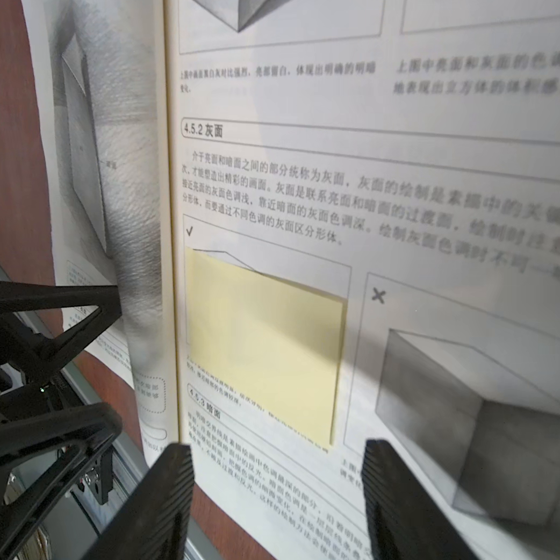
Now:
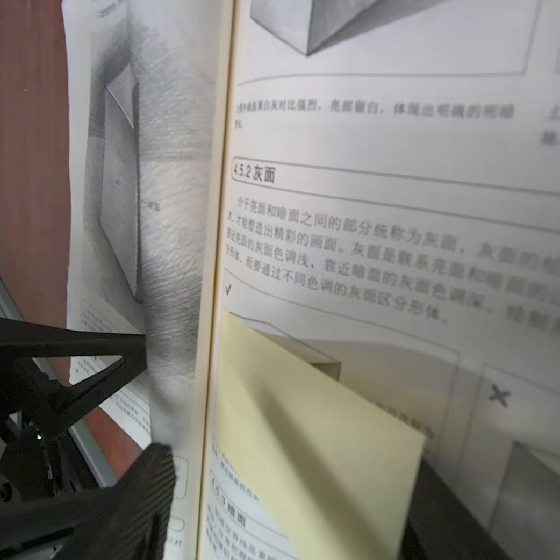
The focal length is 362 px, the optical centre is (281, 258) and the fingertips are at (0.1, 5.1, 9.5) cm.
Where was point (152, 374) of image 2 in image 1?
[126, 312]
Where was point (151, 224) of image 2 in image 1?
[110, 181]
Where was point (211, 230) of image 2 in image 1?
[163, 182]
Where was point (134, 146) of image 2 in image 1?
[89, 113]
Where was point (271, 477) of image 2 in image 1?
[239, 373]
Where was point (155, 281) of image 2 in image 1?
[119, 230]
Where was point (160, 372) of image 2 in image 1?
[132, 309]
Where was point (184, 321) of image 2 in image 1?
[148, 263]
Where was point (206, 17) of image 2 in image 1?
out of view
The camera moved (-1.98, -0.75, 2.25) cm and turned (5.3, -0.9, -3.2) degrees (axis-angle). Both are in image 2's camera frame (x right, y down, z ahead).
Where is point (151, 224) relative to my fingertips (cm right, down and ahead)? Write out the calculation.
In image 1: (110, 181)
Lens distortion: small
Corrected for the turn = (110, 181) rotated by (-5.3, 0.9, 3.2) degrees = (123, 207)
Shift in x = 123 - 151 = -28 px
Pixels from centre = 123 - 281 = -158 px
Depth = (focal length · move right - pixels from centre · move ahead) / shift = (362 · (-1.98) - (-158) · 2.25) / (-28) = (-716.76 - (-355.5)) / (-28) = -361.26 / (-28) = 12.9 cm
Right of the camera = (x - centre x) · depth / focal length = (151 - 281) · 12.9 / 362 = -4.6 cm
Down from the camera = (y - centre y) · depth / focal length = (224 - 258) · 12.9 / 362 = -1.2 cm
From the fingertips = (right, down, depth) - fingertips = (-4.6, -1.2, 12.9) - (0.1, 5.1, 9.5) = (-4.7, -6.3, 3.4) cm
Would the fingertips close on that exact spot? no
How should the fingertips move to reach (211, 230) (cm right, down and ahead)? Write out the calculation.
In image 1: (163, 182)
Lens distortion: small
Corrected for the turn = (163, 182) rotated by (-5.3, 0.9, 3.2) degrees = (174, 211)
Shift in x = 174 - 211 = -37 px
Pixels from centre = 174 - 281 = -107 px
Depth = (focal length · move right - pixels from centre · move ahead) / shift = (362 · (-1.98) - (-107) · 2.25) / (-37) = (-716.76 - (-240.75)) / (-37) = -476.01 / (-37) = 12.9 cm
Right of the camera = (x - centre x) · depth / focal length = (211 - 281) · 12.9 / 362 = -2.5 cm
Down from the camera = (y - centre y) · depth / focal length = (230 - 258) · 12.9 / 362 = -1.0 cm
From the fingertips = (right, down, depth) - fingertips = (-2.5, -1.0, 12.9) - (0.1, 5.1, 9.5) = (-2.6, -6.1, 3.4) cm
Would the fingertips close on that exact spot? no
